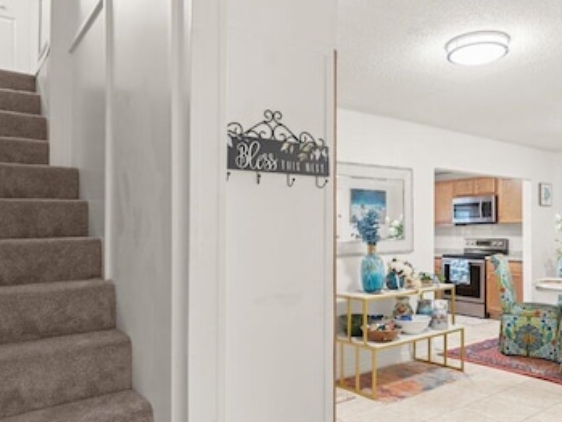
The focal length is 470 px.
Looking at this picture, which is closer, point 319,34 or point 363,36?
point 319,34

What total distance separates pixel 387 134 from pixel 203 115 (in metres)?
3.77

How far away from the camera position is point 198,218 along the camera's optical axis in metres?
1.59

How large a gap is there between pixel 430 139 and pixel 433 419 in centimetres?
334

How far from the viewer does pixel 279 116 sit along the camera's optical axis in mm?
1862

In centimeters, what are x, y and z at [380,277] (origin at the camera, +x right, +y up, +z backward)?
(90, -60, -412)

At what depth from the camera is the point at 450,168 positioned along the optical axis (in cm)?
577

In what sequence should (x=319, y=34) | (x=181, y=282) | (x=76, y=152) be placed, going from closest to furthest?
(x=181, y=282)
(x=319, y=34)
(x=76, y=152)

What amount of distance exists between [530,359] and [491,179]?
3555mm

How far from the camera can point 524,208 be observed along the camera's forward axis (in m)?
6.95

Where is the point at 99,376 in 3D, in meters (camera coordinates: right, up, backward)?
(-0.73, -0.68, -1.92)

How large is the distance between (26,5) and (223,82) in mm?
4762

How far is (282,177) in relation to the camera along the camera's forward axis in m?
1.85

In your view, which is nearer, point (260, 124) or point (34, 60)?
point (260, 124)

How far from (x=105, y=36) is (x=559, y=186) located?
276 inches

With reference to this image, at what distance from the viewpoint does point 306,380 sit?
6.06ft

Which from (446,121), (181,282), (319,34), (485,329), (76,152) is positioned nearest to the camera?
(181,282)

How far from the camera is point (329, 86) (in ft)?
6.55

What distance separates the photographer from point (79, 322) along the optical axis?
2.14m

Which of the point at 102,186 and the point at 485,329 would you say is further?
the point at 485,329

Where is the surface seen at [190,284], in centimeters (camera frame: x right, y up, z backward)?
(-29, -25, -156)

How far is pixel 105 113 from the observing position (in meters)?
2.43

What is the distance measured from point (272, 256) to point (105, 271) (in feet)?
3.38
